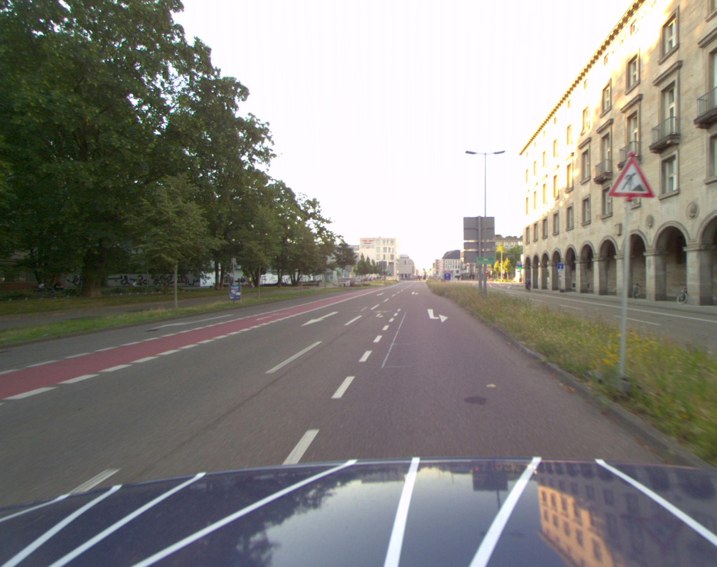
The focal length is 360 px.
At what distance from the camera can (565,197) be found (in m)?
33.8

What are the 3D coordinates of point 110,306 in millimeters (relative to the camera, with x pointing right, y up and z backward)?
(-13032, -1209, -21912)

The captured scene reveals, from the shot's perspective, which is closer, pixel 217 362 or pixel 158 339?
pixel 217 362

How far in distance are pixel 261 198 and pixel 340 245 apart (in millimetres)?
21374

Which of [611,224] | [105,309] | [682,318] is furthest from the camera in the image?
[611,224]

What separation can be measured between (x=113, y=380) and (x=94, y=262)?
62.6 feet

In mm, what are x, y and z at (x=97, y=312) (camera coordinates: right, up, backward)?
(-12671, -1438, -20348)

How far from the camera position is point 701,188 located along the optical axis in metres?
16.0

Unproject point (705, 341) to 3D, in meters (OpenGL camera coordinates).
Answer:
(9.44, -1.58, -8.31)

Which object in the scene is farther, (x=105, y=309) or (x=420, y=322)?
(x=105, y=309)

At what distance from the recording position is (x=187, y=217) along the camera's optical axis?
64.4 ft

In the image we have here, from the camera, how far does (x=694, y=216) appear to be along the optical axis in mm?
16436

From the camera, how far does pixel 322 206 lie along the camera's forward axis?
5668 cm

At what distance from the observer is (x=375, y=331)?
1119cm

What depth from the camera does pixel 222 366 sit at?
7804 millimetres

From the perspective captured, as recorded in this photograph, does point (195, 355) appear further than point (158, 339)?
No

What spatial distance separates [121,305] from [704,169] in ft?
106

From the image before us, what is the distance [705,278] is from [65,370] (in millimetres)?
25375

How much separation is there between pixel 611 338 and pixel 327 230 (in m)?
49.7

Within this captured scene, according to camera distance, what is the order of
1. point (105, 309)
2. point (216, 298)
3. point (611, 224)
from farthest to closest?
point (216, 298)
point (611, 224)
point (105, 309)

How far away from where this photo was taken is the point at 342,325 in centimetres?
1287

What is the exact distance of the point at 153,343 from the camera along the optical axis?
37.1 feet

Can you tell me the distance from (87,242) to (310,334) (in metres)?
15.1
